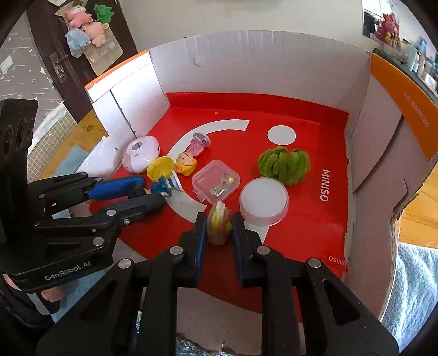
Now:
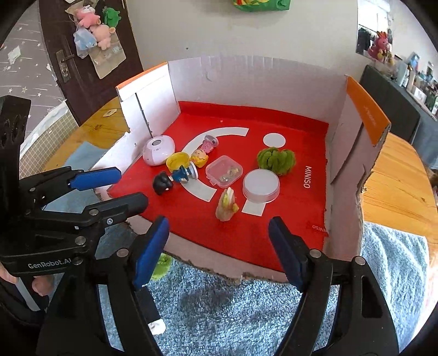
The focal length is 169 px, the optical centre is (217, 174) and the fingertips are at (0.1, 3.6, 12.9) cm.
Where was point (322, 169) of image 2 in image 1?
[343, 174]
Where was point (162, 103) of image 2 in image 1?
[145, 97]
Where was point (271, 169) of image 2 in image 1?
[277, 178]
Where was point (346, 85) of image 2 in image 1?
[370, 64]
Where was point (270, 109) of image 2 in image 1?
[275, 95]
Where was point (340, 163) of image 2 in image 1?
[367, 167]
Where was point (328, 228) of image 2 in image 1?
[348, 256]
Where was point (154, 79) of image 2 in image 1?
[132, 71]
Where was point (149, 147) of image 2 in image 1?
[128, 152]
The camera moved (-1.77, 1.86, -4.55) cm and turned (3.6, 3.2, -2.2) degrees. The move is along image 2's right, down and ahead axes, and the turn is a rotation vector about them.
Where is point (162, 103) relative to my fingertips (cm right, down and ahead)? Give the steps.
Same point in image 1: (145, 97)
Lens distortion: too large to triangulate
Depth ≈ 25.4 cm
Right of the camera ≈ -9.2 cm
Down from the camera ≈ -11.9 cm
Offset = (right, down, depth) - fingertips = (-9.2, -11.9, 25.4) - (0.1, 3.6, 12.9) = (-9.3, -15.5, 12.5) cm
Between the fingers? no
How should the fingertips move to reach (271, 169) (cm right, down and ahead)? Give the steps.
Same point in image 1: (277, 178)
Lens distortion: small
With the camera's turn undone = (277, 178) rotated by (-3.6, -3.2, 2.2) degrees = (266, 191)
Shift in y = 191 - 169 = 22 px
Pixels from centre = 191 - 174 = 17 px
Depth = (focal length * move down - pixels from centre * move ahead) / shift = (169 * 1.86 - 17 * (-4.55)) / 22 = (314.34 - (-77.35)) / 22 = 391.69 / 22 = 17.8 cm
Right of the camera = (x - centre x) * depth / focal length = (271 - 217) * 17.8 / 169 = 5.7 cm
Down from the camera = (y - centre y) * depth / focal length = (169 - 174) * 17.8 / 169 = -0.5 cm
Offset = (right, down, depth) - fingertips = (5.7, -0.5, 17.8) - (0.1, 3.6, 12.9) = (5.6, -4.1, 4.9) cm
Between the fingers? no
